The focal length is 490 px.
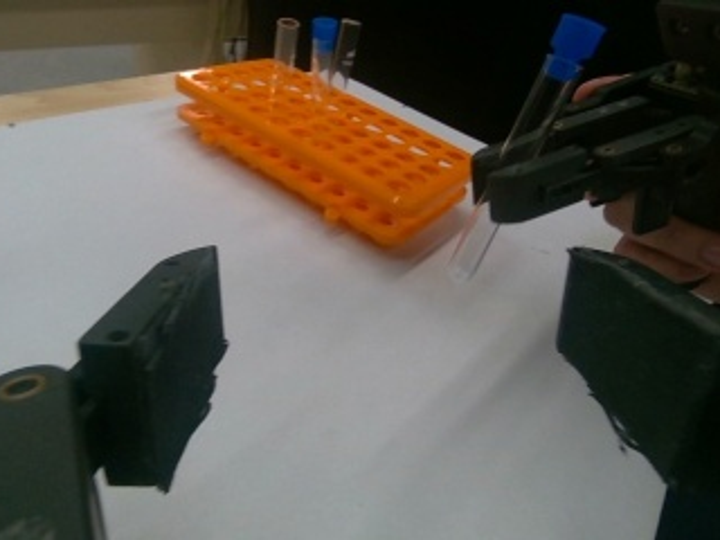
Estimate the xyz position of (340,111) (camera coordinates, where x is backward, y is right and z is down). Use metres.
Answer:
(-0.417, -0.017, -0.136)

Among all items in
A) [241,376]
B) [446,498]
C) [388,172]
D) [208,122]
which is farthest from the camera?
[208,122]

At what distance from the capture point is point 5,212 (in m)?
0.297

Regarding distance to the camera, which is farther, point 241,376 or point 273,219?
point 273,219

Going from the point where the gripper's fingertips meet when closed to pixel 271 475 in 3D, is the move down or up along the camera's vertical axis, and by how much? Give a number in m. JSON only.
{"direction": "down", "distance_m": 0.088}

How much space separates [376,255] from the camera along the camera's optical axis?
35.3 cm

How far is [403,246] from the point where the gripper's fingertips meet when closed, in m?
0.260

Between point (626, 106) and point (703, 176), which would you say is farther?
point (626, 106)

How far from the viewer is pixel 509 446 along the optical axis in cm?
25.2

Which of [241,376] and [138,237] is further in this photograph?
[138,237]

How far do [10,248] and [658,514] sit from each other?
375 millimetres

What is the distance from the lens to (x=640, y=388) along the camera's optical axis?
8.2cm

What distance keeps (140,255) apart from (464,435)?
0.216m

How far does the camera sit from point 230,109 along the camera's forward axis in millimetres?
382

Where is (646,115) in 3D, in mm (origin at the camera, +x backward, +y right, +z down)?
(-224, 129, -70)

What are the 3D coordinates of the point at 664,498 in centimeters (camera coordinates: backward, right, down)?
(-24.9, 15.3, 11.5)

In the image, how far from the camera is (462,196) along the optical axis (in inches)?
16.10

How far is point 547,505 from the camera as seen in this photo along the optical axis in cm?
23.1

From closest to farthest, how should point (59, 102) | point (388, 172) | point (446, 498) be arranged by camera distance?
point (446, 498) < point (388, 172) < point (59, 102)

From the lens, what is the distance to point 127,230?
0.312 meters

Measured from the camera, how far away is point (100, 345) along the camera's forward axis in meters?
0.065

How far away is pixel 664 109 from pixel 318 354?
8.02 inches

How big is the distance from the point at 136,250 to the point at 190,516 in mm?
171

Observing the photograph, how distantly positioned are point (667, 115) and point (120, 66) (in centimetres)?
179.0

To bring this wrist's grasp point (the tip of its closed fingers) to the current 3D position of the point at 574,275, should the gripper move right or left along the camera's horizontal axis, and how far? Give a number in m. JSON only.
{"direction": "right", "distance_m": 0.037}

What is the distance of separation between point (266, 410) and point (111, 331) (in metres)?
0.178

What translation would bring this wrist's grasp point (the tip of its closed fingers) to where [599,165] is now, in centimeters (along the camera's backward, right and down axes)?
(-8.4, 8.9, -4.3)
